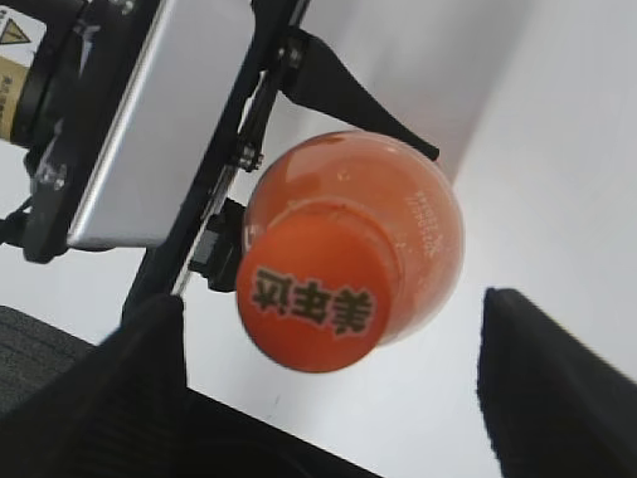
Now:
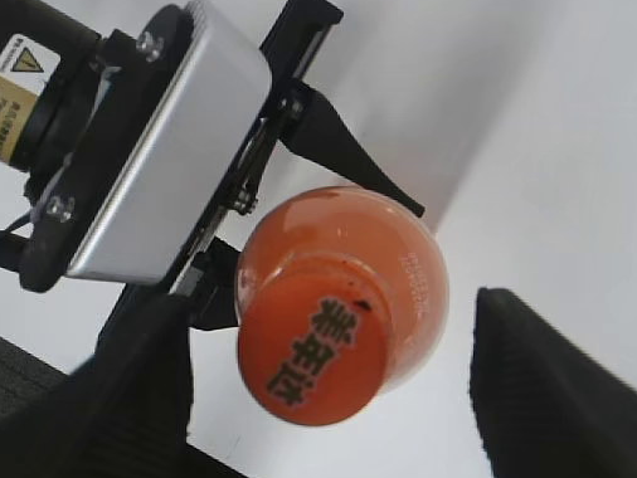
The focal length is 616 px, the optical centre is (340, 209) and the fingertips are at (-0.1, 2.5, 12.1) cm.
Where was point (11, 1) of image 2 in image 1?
out of view
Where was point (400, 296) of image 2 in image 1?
[408, 236]
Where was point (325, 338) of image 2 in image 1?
[326, 286]
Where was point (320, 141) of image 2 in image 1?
[323, 89]
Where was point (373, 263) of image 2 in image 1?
[376, 205]
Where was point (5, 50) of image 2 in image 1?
out of view
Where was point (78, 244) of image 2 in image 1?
[75, 211]
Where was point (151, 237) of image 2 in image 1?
[149, 197]
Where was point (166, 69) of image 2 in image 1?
[143, 20]
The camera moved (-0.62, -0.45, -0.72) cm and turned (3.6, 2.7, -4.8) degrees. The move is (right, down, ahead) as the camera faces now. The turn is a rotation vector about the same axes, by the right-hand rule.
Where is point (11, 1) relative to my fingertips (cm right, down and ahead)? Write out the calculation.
In image 1: out of view, so can't triangulate
Depth by eye: about 19.9 cm
Right of the camera: about -10.5 cm
Down from the camera: about -6.6 cm
Offset = (right, down, depth) - fingertips = (-10.5, -6.6, 19.9) - (-0.1, 2.5, 12.1) = (-10.4, -9.1, 7.8) cm
Is that point where the fingertips would close? no
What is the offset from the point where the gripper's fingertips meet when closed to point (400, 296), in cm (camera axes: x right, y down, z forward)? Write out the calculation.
In image 1: (408, 236)
Lens distortion: small
With the camera's turn undone = (408, 236) rotated by (-3.6, -2.7, 4.8) degrees = (375, 279)
Parallax in x = 375 - 400 = -25 px
Pixels from centre = 375 - 340 = 35 px
Depth = (focal length * move right - pixels from centre * move ahead) / parallax = (616 * (-0.62) - 35 * (-0.72)) / (-25) = (-381.92 - (-25.2)) / (-25) = -356.72 / (-25) = 14.3 cm
Right of the camera = (x - centre x) * depth / focal length = (400 - 340) * 14.3 / 616 = 1.4 cm
Down from the camera = (y - centre y) * depth / focal length = (296 - 209) * 14.3 / 616 = 2.0 cm
Offset = (right, down, depth) - fingertips = (1.4, 2.0, 14.3) - (-0.1, 2.5, 12.1) = (1.5, -0.5, 2.2) cm
Is that point where the fingertips would close? no
